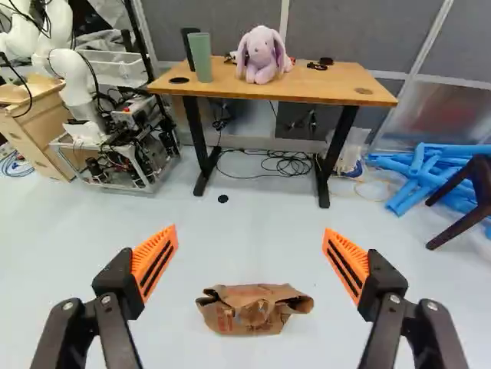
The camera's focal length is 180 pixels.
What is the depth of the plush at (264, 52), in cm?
78.3
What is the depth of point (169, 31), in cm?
115.7
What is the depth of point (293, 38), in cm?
110.5
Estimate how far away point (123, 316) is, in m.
0.10
